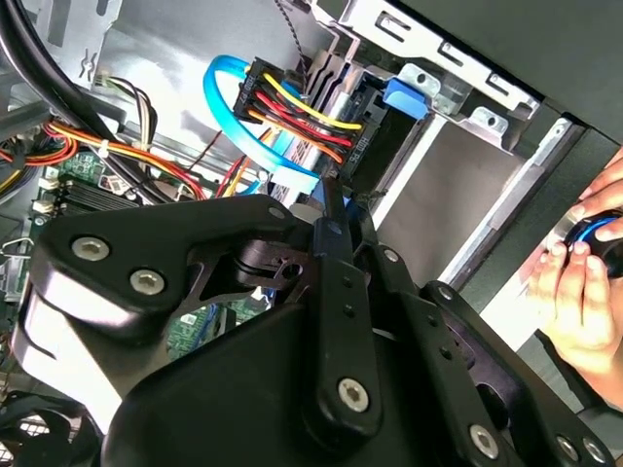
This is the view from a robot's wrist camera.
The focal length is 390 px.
What is the true 3D distance from the spot at pixel column 464, row 333 to the spot at pixel column 96, row 351 (centimetres)? A rough figure will do. Number only.
Answer:
9
What's the depth to the spot at pixel column 464, row 333 (centimetres)? A rough figure will do. Number only.
Answer:
11
Between the spot at pixel column 65, row 48 and the spot at pixel column 313, row 321, what's the distance (centimetres)? A rough figure will do. Number only.
Answer:
23
Which one is less deep in the scene, the spot at pixel column 299, row 76 or the spot at pixel column 96, row 351?
Answer:
spot at pixel column 96, row 351
How far off is the spot at pixel column 313, row 321 from whoever took this picture (centimetres)? A rough figure will do. Number only.
Answer:
8
The spot at pixel column 270, row 269 is less than 5 cm from camera, true? (yes/no)
Answer:
no
How far does the camera sit from the spot at pixel column 124, row 391 (centimetres)? A rough figure will do. Number only.
Answer:
6
